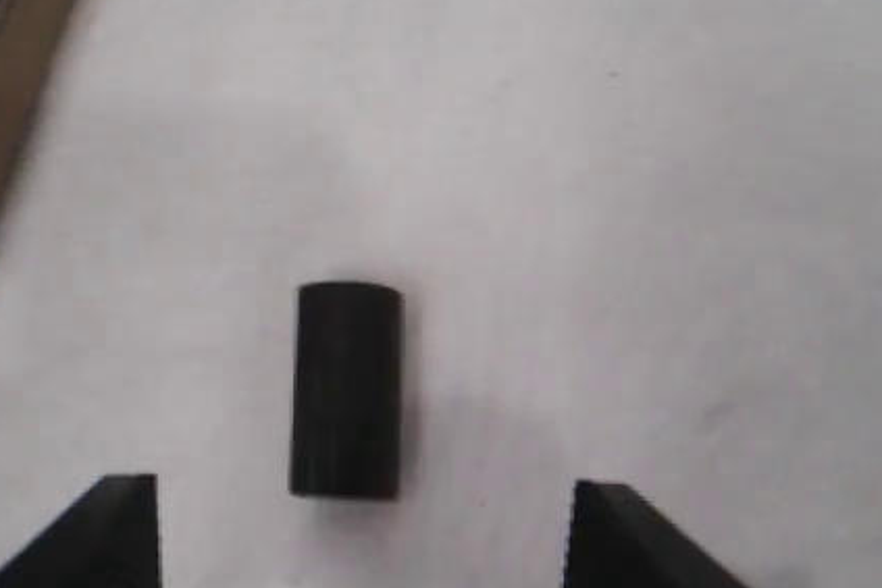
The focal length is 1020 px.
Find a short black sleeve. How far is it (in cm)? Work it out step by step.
Pixel: (350, 393)
Edges: (344, 498), (351, 280)
Apparent span = √((351 - 344)² + (498 - 280)²) = 218 px
Real span ≈ 3.2 cm
Distance = focal length · real span / apparent span = 1020 · 3.2 / 218 = 15.0 cm
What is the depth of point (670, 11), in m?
0.16
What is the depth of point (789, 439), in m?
0.15
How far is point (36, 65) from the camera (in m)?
0.18
